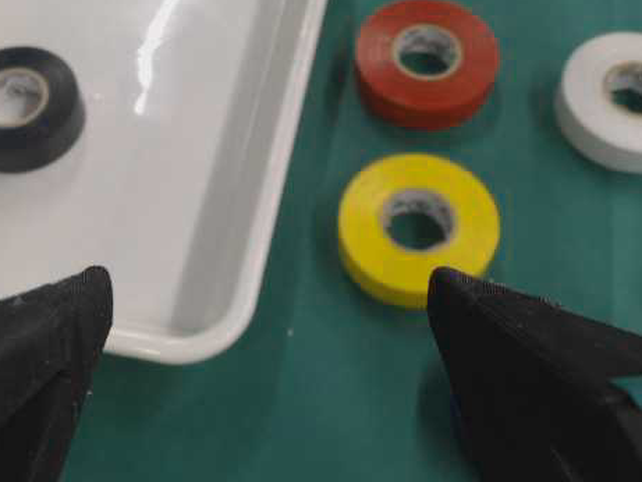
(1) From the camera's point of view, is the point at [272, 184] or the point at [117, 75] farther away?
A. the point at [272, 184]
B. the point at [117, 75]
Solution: B
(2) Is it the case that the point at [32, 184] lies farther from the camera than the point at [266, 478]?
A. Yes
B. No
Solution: A
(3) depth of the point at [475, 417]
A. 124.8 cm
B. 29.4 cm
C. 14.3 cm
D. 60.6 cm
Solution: C
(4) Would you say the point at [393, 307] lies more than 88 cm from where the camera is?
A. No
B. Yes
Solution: A
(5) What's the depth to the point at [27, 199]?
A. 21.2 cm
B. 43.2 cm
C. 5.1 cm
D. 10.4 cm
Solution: B
